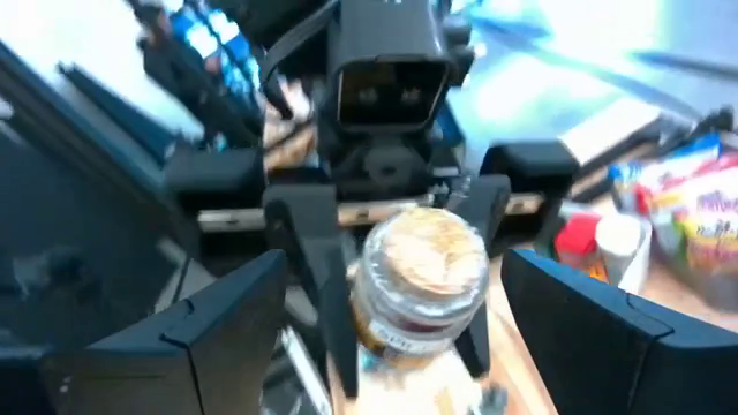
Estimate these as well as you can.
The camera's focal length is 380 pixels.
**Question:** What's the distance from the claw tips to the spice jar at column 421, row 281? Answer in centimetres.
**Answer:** 1.2 centimetres

